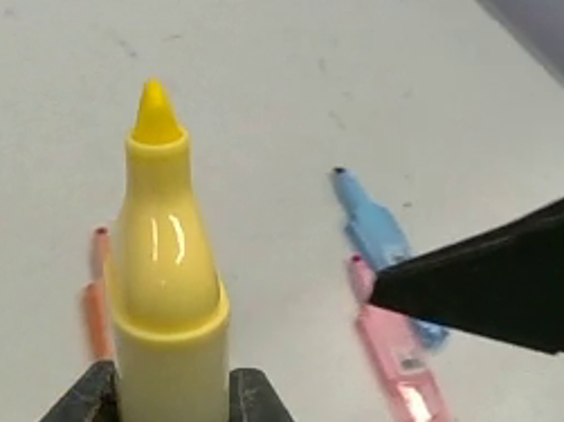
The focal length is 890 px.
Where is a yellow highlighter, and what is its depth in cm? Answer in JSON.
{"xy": [167, 292], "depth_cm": 10.1}
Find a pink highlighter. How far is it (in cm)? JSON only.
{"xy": [416, 402], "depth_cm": 44.2}
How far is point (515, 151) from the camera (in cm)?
57.2
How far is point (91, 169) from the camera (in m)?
0.467
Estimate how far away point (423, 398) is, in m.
0.443
